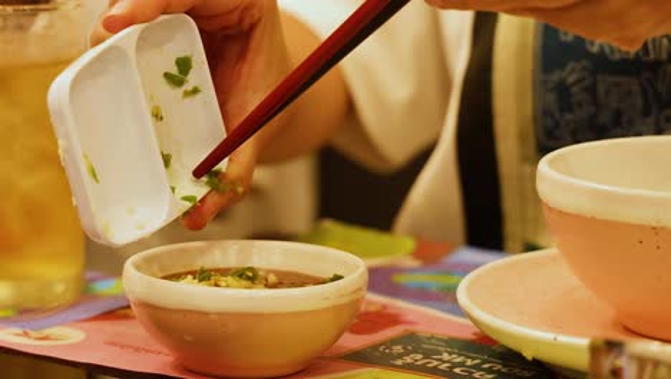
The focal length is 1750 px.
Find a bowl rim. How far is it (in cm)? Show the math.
Position in the image: (247, 293)
Endpoints: (124, 273), (364, 279)
Apparent size = √((364 - 124)² + (279 - 273)²) = 240 px
Real size ≈ 10.4 cm
Depth = focal length × real size / apparent size = 1750 × 10.4 / 240 = 75.8 cm
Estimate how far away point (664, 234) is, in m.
0.718
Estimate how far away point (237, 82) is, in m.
0.870
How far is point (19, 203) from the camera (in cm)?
87.0
